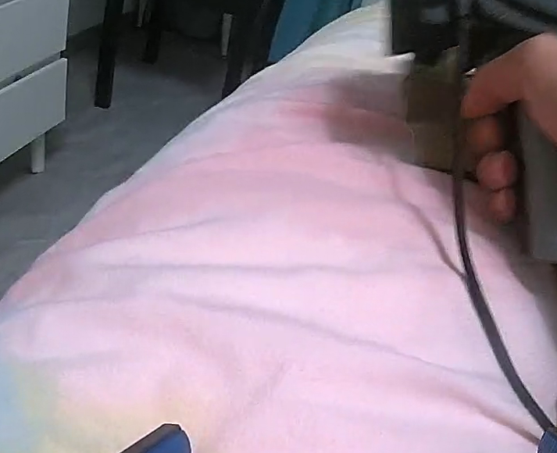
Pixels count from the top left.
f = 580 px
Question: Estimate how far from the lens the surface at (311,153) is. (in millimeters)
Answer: 294mm

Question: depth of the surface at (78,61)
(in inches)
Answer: 64.1in

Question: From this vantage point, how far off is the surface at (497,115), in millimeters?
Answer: 252mm

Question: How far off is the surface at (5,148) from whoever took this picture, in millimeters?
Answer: 1055mm

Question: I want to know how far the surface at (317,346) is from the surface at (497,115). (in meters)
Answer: 0.138m

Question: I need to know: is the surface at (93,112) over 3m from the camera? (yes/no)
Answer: no

